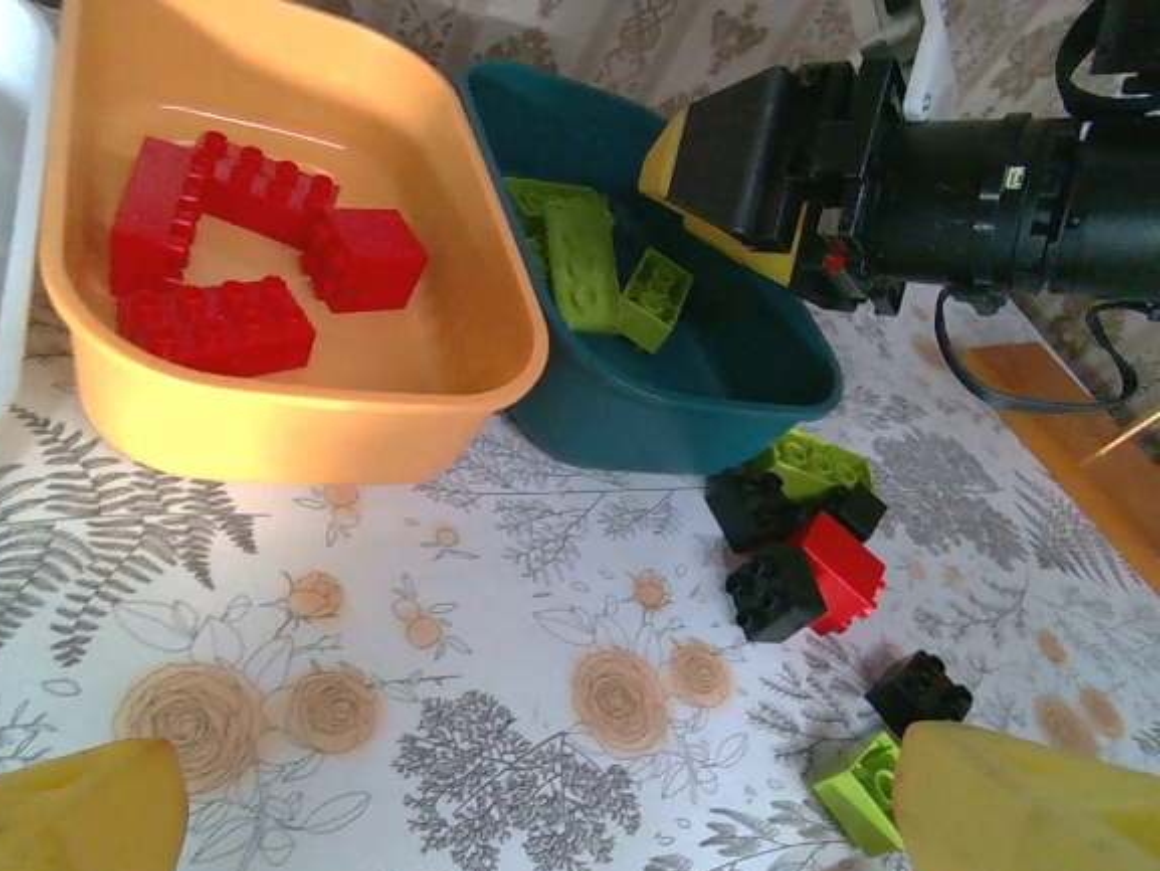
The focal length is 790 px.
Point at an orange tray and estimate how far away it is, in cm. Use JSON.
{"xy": [316, 425], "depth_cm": 24.2}
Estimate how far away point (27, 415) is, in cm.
25.8
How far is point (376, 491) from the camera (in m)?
0.299
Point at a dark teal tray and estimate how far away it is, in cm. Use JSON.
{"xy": [650, 417], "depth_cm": 31.3}
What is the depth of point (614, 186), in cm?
48.9
